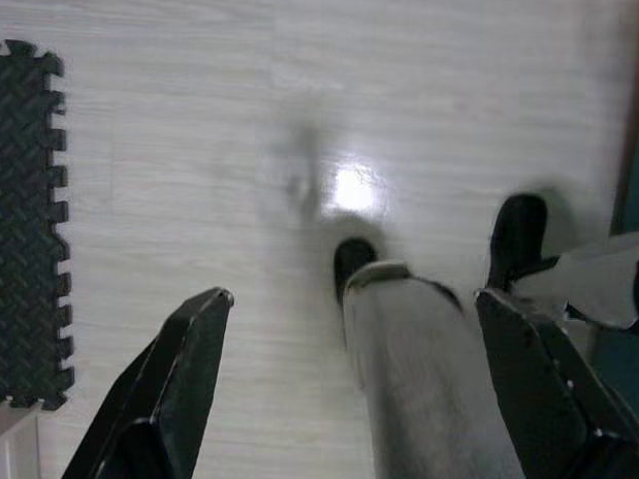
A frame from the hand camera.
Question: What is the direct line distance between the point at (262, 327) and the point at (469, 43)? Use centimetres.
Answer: approx. 49.6 cm

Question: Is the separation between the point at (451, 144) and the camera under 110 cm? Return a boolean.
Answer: true

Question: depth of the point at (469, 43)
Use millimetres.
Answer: approx. 573 mm

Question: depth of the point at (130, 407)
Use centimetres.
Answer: approx. 6.8 cm

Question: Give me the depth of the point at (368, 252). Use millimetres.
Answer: approx. 601 mm

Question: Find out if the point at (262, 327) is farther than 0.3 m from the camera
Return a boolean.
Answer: true

